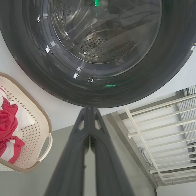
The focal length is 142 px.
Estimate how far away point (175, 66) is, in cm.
37.5
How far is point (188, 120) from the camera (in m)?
1.734
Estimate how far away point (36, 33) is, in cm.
37.6
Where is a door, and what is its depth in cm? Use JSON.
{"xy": [19, 44], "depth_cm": 37.6}
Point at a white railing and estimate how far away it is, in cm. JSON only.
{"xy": [171, 124], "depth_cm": 185.9}
